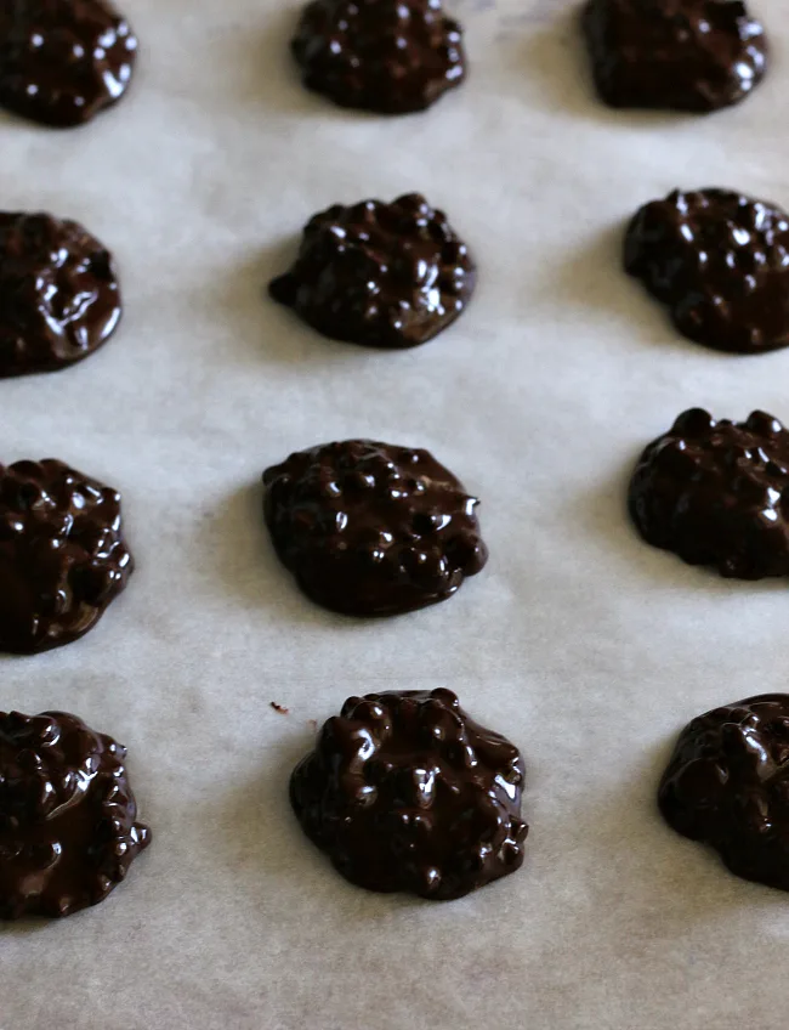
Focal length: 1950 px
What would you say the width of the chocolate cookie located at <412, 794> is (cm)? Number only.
4.6

